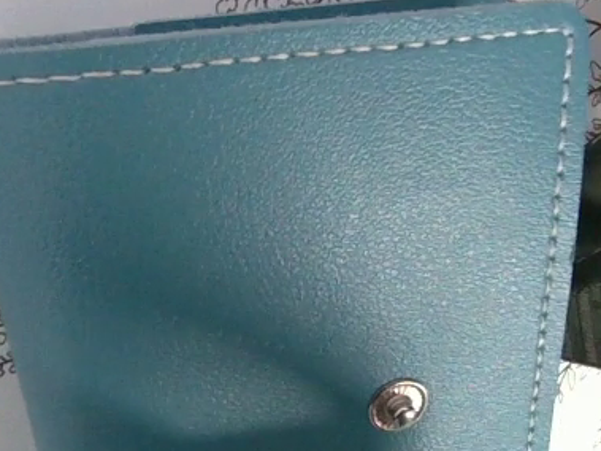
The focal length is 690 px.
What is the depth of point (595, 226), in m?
0.12
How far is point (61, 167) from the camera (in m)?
0.07
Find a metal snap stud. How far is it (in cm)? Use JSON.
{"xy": [397, 405], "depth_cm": 9.4}
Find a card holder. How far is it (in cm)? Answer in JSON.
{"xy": [276, 183], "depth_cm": 7.6}
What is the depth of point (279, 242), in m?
0.08
